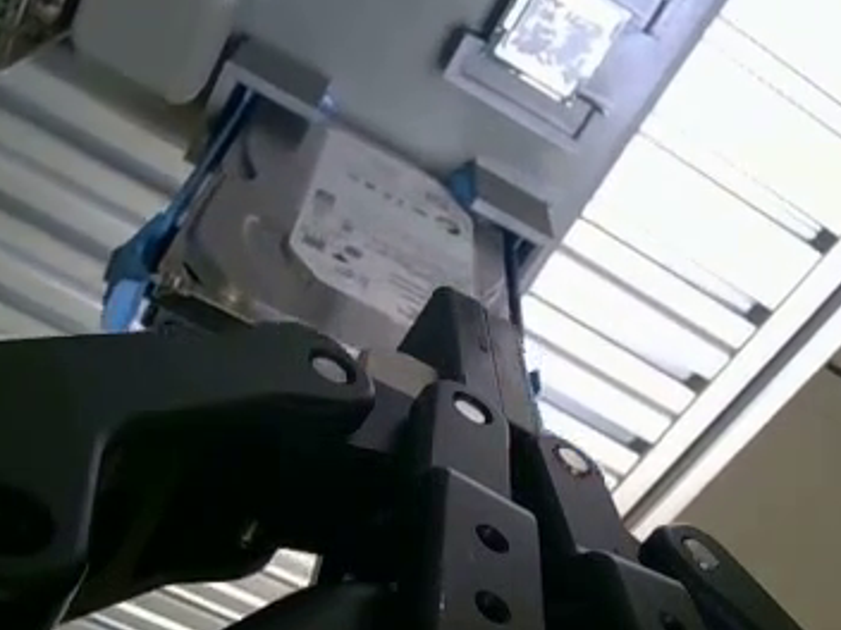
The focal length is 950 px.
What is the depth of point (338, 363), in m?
0.115
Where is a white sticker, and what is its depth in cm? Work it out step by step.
Location: (381, 235)
Edges: (306, 193), (475, 277)
Span in the image = sqrt((475 - 306)**2 + (277 - 193)**2) = 189 px
Actual span ~ 5.9 cm
Distance from the camera = focal length * actual span / span in the image = 950 * 5.9 / 189 = 29.7 cm
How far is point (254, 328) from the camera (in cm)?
11.2
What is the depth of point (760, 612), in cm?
10.9
